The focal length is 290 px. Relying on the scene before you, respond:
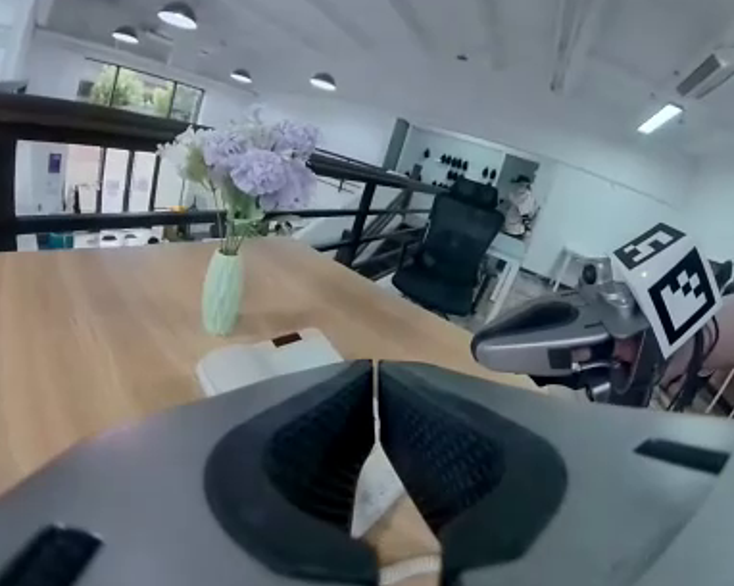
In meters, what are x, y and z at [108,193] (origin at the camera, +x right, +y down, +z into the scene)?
(-5.075, -1.650, 4.350)

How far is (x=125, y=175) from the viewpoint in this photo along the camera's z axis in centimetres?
445.7

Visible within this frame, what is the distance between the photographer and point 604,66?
8.133ft

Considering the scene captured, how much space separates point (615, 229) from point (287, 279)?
5.572 m

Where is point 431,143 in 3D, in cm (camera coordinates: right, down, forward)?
(135.4, -307.2, 537.6)

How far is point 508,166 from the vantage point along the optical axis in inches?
187.12

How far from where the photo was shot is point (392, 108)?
494.6cm

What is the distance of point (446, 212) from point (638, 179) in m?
4.507

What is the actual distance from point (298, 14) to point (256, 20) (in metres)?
1.005

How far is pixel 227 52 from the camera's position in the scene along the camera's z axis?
4717 mm

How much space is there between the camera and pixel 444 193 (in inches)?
77.33

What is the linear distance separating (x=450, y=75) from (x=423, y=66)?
595mm

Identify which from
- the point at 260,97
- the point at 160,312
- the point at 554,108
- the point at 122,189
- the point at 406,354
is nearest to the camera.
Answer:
the point at 160,312

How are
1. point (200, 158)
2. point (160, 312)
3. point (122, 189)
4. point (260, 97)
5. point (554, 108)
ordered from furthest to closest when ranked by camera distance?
point (260, 97) > point (122, 189) > point (554, 108) > point (160, 312) > point (200, 158)

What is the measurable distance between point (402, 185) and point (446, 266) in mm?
671

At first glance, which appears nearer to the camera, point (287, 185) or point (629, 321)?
point (629, 321)

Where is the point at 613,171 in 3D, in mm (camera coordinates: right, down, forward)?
(4255, -1839, 3734)

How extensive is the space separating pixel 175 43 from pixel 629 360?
23.518ft

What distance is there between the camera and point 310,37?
4338 mm

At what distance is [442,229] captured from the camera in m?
1.995

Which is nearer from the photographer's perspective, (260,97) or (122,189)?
(122,189)

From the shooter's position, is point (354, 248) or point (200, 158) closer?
point (200, 158)

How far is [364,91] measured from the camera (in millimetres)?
4955
